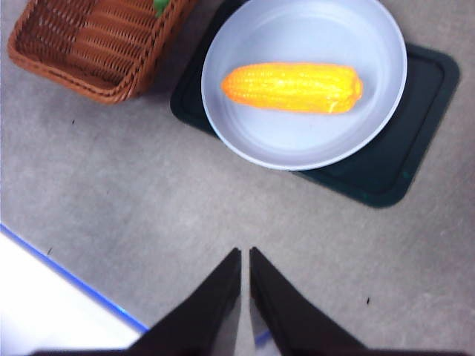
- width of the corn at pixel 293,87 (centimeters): 4.4
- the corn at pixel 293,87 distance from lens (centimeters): 30.8
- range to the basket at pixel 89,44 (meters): 0.431
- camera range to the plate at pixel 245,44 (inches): 14.5
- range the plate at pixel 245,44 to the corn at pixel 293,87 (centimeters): 9.9
